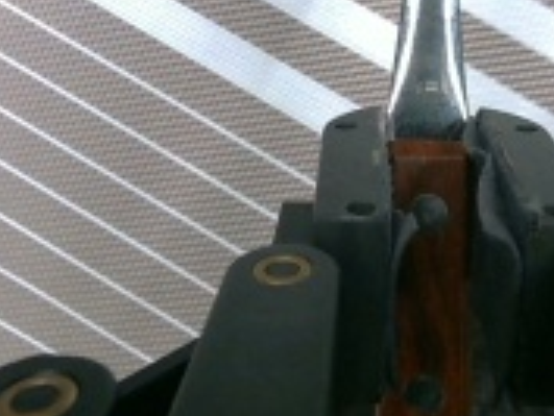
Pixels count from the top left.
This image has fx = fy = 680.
1. Range to the point at [455, 104]? I need it in cm.
I'd say 10.3 cm.
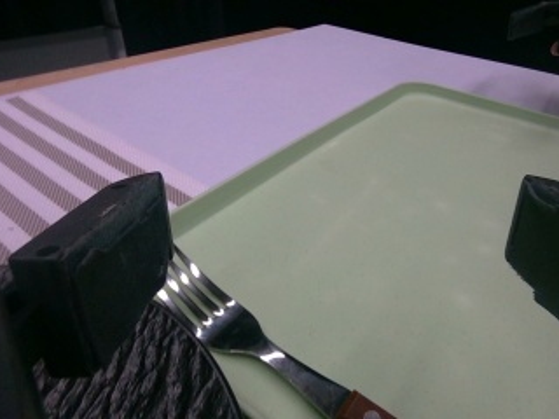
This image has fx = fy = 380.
2. Range to the point at [381, 184]? I need it in cm.
I'd say 25.7 cm.
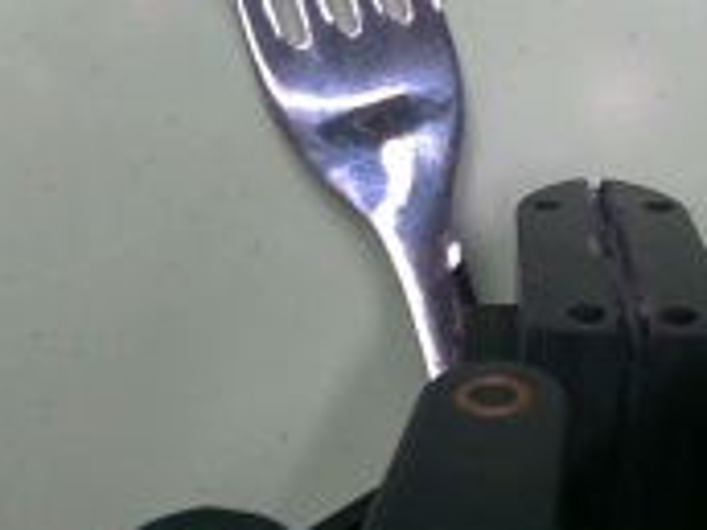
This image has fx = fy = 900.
3. Range to the point at [215, 145]? I need it in cm.
I'd say 11.4 cm.
